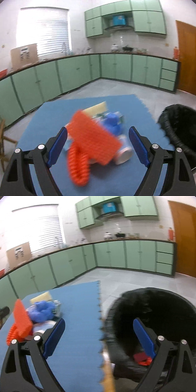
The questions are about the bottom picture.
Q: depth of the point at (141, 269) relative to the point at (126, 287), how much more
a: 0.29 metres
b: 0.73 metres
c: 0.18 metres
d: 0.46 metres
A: d: 0.46 metres
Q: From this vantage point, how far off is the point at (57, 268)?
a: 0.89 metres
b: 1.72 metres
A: b: 1.72 metres
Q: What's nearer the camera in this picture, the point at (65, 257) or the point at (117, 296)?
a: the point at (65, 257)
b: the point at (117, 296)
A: b: the point at (117, 296)
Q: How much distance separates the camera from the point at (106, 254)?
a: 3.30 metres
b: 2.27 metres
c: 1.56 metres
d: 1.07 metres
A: b: 2.27 metres
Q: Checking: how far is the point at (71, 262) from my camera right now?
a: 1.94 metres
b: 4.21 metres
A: a: 1.94 metres
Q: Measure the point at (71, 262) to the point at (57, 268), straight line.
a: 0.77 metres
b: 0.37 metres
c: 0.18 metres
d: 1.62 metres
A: b: 0.37 metres
